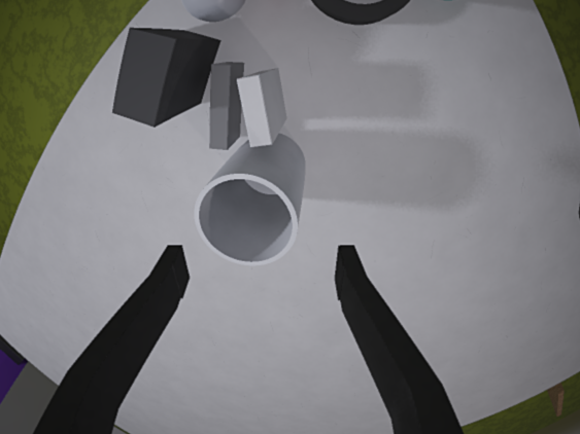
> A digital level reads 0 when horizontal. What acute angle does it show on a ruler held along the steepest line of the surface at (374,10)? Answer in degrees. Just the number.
0
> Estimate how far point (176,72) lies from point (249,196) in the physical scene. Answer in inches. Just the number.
6.8
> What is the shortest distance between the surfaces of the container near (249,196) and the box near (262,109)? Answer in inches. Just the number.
0.4
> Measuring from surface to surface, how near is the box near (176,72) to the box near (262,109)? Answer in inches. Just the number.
2.2
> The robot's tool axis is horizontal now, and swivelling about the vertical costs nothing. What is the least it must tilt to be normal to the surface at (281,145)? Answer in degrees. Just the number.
2
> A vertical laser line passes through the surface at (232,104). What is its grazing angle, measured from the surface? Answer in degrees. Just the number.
2
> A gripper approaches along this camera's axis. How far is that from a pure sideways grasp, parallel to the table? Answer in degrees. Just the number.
60
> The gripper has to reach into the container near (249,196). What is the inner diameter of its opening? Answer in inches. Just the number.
3.1
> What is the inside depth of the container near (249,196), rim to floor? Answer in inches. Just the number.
5.2
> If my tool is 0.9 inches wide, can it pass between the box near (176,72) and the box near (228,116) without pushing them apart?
No
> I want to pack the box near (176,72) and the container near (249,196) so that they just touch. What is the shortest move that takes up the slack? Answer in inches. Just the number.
2.7
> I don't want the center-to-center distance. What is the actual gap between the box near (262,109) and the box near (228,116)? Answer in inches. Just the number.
0.8
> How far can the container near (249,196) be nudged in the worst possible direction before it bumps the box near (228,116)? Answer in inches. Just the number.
0.3
